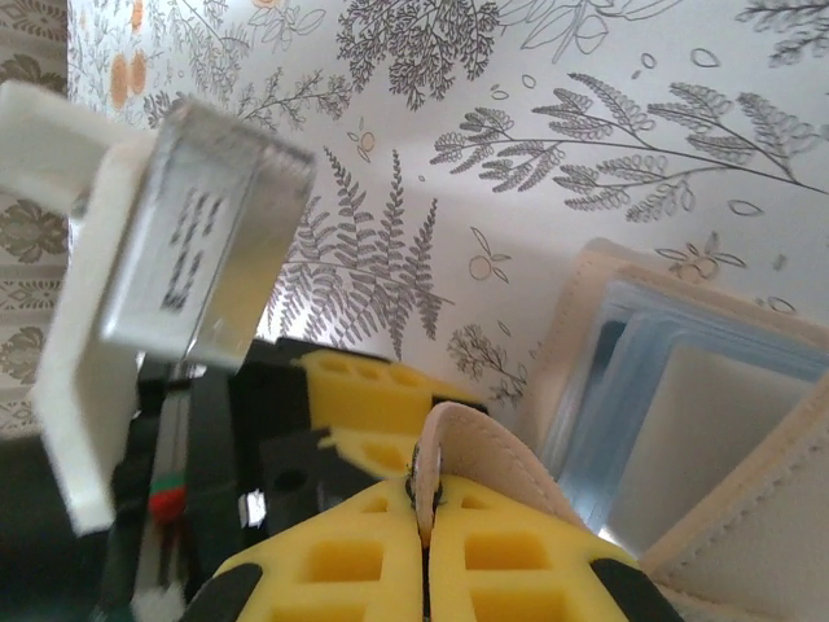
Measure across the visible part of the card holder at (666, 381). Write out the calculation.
Actual size: about 7.0 cm
Opposite edges: (650, 569), (751, 303)
Apparent size = sqrt((751 - 650)^2 + (569 - 303)^2) = 285 px
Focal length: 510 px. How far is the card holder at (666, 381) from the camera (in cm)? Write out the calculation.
Distance from the camera = focal length * actual size / apparent size = 510 * 7.0 / 285 = 12.5 cm
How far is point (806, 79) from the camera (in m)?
0.106
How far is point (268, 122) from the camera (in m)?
0.246
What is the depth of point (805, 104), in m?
0.107
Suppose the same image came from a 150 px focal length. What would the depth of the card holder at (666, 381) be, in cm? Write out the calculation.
Distance from the camera = focal length * actual size / apparent size = 150 * 7.0 / 285 = 3.7 cm
